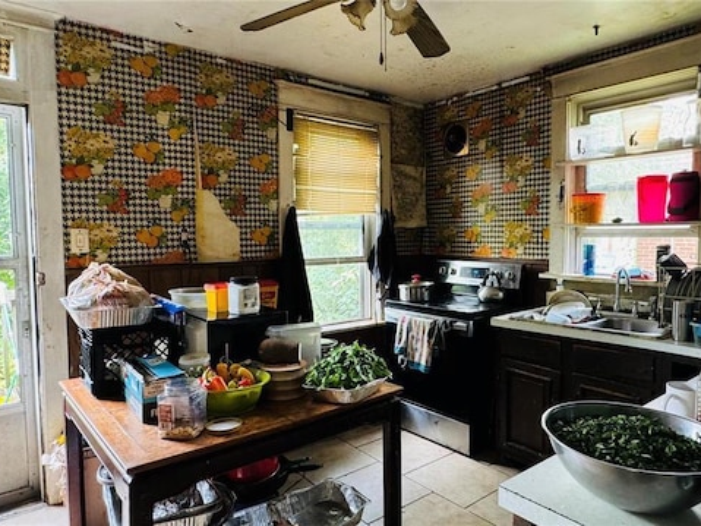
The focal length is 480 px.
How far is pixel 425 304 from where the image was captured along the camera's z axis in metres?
3.43

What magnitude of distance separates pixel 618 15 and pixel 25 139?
3.17 metres

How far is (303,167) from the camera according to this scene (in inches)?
139

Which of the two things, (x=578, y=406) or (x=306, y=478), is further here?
(x=306, y=478)

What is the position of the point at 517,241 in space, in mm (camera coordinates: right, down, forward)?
(1245, -163, 3467)

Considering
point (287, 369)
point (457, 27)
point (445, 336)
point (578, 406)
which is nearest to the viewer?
point (578, 406)

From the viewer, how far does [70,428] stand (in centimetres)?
198

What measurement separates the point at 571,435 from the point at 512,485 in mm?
162

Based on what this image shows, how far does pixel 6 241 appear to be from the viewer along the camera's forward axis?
264 cm

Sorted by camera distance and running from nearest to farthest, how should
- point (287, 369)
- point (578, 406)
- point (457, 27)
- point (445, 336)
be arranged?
point (578, 406)
point (287, 369)
point (457, 27)
point (445, 336)

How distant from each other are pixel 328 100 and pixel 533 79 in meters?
1.49

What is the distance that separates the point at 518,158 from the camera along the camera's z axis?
3418 millimetres

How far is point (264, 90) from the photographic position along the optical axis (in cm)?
332

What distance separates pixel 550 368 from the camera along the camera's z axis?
262 cm

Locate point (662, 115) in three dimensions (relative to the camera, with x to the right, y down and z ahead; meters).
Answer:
(1.80, -0.85, 2.62)

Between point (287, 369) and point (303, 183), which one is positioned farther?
point (303, 183)

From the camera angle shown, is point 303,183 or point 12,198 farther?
point 303,183

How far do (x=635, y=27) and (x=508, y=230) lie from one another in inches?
59.1

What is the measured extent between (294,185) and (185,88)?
932 millimetres

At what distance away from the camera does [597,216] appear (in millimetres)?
2918

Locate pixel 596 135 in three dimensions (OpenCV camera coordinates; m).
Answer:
(1.52, -0.78, 2.84)

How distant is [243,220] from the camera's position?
327 cm

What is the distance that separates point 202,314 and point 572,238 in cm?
243
